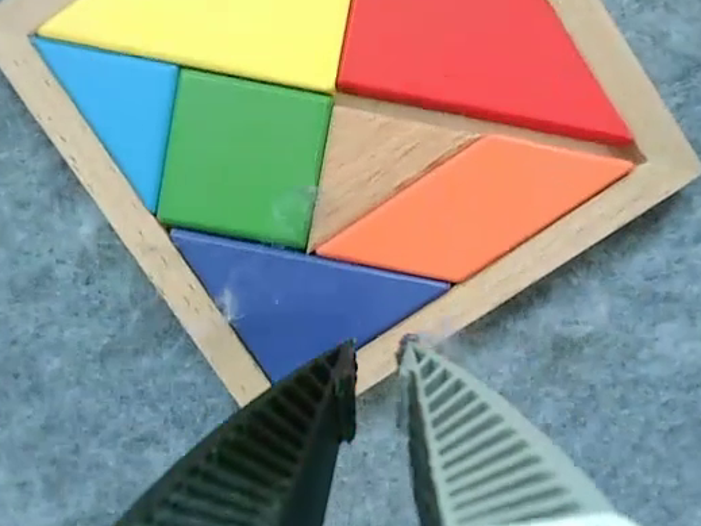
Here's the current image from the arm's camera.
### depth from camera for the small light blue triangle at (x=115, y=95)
Approximately 0.142 metres.

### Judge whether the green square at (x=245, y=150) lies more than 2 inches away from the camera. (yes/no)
Yes.

